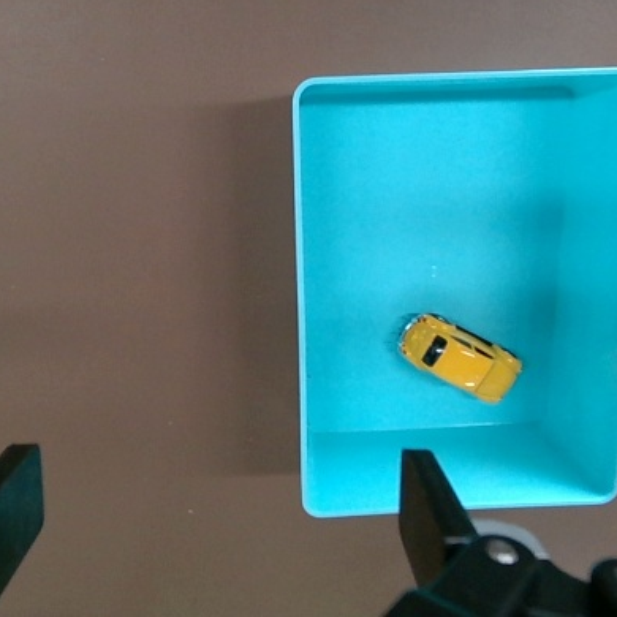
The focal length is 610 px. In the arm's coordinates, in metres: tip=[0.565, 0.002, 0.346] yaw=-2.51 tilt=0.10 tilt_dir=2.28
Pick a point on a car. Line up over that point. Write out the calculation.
Car: at (461, 359)
Where the gripper would land: (245, 222)
Gap right in the picture ≈ 0.173 m
Gap up in the picture ≈ -0.109 m
Picture right, in the arm's axes = (cos(yaw), sin(yaw)) = (cos(-2.51), sin(-2.51)) = (-0.807, -0.590)
Picture up, in the arm's axes = (-sin(yaw), cos(yaw)) = (0.590, -0.807)
Move = gap right * picture right + gap up * picture up = 0.173 * (-0.807, -0.590) + (-0.109) * (0.590, -0.807) = (-0.204, -0.014) m
New position = tip + move = (0.565, 0.002) + (-0.204, -0.014) = (0.361, -0.012) m
Length of the move = sqrt((-0.204)^2 + (-0.014)^2) = 0.204 m
Lined up before the move (within 0.02 m)? 0.204 >= 0.02, so no
